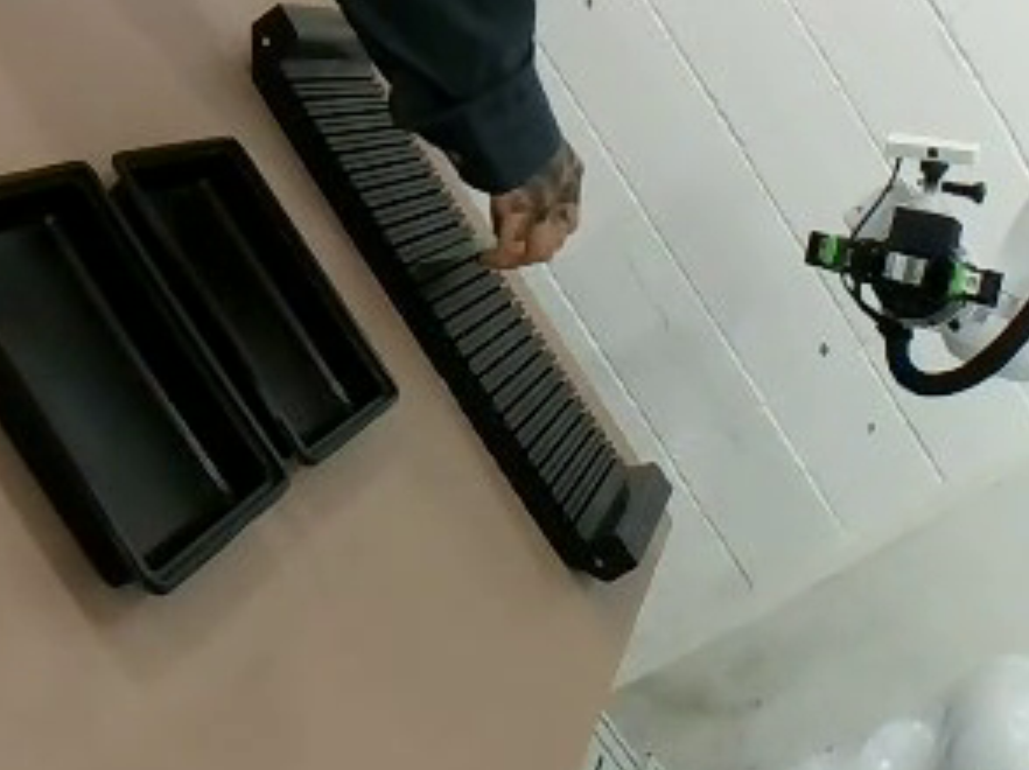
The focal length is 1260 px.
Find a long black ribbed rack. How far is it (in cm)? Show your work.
Pixel: (596, 509)
Edges: (263, 21), (642, 559)
Apparent size = √((642 - 263)² + (559 - 21)²) = 658 px
True size ≈ 47.2 cm
Depth = focal length · true size / apparent size = 1260 · 47.2 / 658 = 90.4 cm
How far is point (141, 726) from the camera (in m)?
0.452
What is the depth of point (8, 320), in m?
0.485
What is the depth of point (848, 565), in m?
2.056
